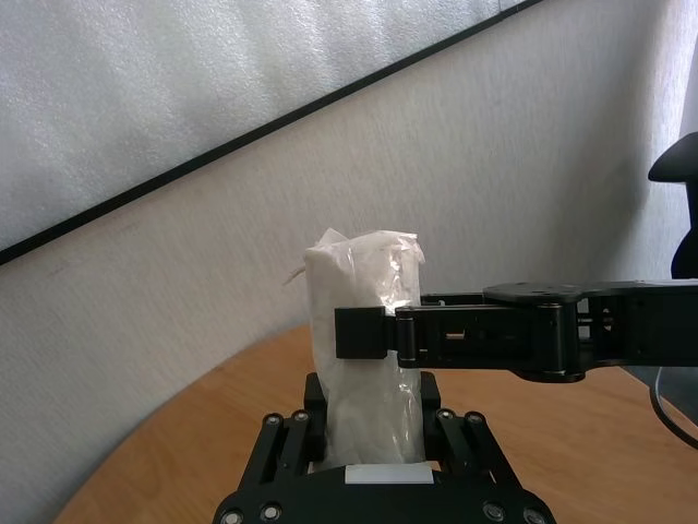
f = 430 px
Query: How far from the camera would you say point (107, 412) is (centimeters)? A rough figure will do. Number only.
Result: 50
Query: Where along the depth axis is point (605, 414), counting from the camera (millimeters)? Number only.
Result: 334
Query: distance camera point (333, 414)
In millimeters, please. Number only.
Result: 150
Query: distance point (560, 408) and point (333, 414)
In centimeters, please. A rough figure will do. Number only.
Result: 28
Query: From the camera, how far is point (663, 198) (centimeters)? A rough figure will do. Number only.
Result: 114
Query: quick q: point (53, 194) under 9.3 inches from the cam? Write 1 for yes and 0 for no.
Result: 0
